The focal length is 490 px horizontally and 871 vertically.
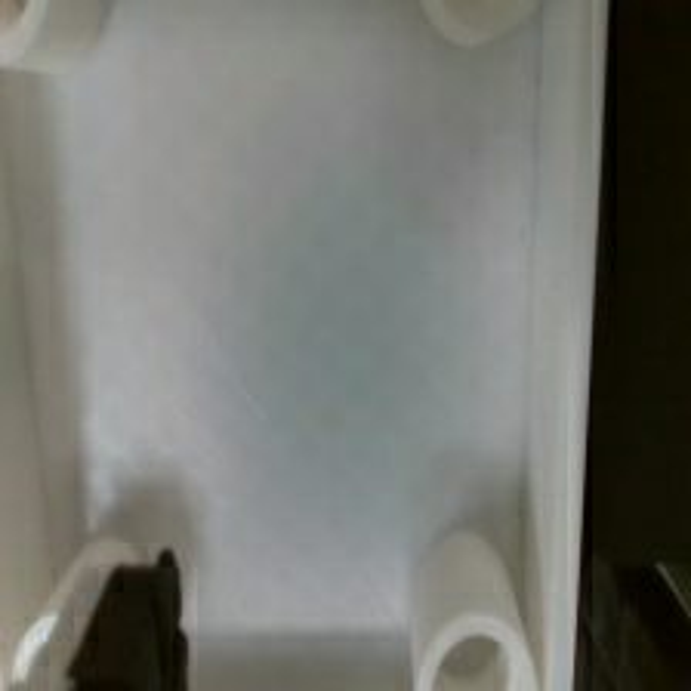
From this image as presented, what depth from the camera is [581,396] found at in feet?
0.434

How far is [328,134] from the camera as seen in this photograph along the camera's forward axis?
0.135 m

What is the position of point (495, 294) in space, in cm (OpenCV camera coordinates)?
(4.1, -0.7, 14.0)

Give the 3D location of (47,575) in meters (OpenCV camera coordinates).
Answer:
(-0.094, 0.041, 0.151)

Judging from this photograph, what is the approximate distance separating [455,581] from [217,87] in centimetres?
10.1

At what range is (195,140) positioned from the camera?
0.135m

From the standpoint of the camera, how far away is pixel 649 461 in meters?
0.146

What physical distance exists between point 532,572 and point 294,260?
0.086 meters

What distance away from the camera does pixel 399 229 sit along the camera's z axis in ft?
0.452

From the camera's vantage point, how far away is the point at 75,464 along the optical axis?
149 mm

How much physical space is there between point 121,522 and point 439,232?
0.109 metres

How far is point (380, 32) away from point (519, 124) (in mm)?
40

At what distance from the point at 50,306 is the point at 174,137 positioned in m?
0.047

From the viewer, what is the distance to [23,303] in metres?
0.142

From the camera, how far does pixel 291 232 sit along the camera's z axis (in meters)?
0.138

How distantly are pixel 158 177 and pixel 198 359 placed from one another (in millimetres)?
31

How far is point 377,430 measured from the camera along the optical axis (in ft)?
0.476

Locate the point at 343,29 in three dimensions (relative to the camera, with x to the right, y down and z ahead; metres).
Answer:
(-0.002, -0.047, 0.131)
